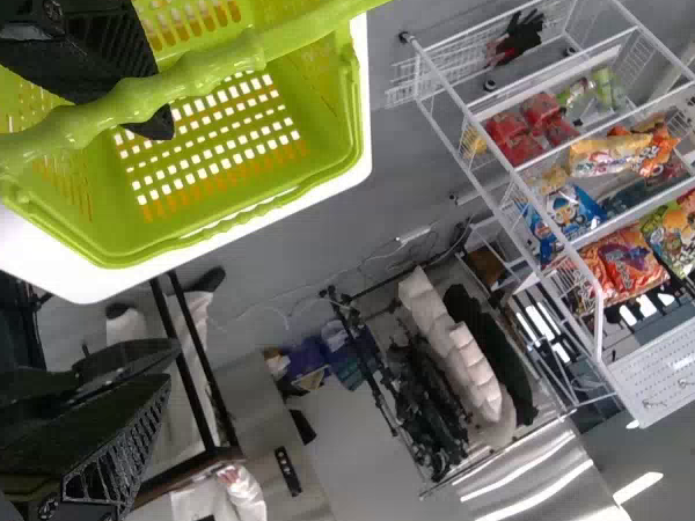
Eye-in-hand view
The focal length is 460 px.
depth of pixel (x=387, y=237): 3.1 meters
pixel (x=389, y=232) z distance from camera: 3.0 meters
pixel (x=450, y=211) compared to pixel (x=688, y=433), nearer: pixel (x=450, y=211)
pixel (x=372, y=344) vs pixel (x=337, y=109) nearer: pixel (x=337, y=109)
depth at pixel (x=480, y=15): 1.7 meters
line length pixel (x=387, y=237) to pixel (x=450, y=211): 0.5 meters
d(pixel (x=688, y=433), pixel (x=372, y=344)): 4.4 meters
